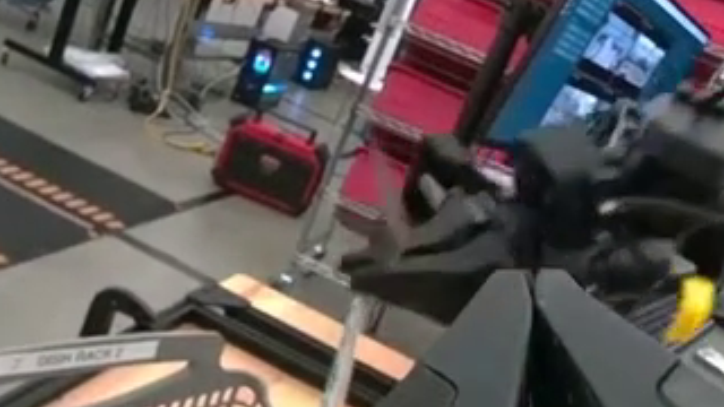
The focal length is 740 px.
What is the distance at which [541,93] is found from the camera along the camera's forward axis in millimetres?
1315

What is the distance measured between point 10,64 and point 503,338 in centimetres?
456.0

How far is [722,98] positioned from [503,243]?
6.31 inches

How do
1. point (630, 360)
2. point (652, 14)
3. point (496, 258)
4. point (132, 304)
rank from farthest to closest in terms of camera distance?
point (652, 14), point (132, 304), point (496, 258), point (630, 360)

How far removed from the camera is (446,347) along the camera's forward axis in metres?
0.080

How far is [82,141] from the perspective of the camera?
3.589 m

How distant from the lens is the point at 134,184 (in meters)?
3.347

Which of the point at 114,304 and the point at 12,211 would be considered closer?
the point at 114,304

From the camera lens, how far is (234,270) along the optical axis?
2.984 m

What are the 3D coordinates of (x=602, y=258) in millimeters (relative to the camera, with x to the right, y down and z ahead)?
(133, 31, 392)

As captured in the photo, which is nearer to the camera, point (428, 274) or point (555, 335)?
point (555, 335)

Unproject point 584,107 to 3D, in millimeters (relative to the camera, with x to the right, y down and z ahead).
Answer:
(458, -197, 1453)

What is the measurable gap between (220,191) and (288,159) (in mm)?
355

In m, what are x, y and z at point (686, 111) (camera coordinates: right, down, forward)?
(0.182, -0.051, 0.390)

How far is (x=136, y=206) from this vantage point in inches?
124.62

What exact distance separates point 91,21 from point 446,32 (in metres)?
2.723

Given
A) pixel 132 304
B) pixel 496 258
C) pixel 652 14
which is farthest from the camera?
pixel 652 14

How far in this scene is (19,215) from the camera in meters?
2.743

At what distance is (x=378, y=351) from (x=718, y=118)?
67.3 cm

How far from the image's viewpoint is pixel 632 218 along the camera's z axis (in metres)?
0.394

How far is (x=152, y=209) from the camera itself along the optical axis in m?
3.198

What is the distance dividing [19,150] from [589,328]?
346.9 centimetres

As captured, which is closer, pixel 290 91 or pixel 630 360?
pixel 630 360
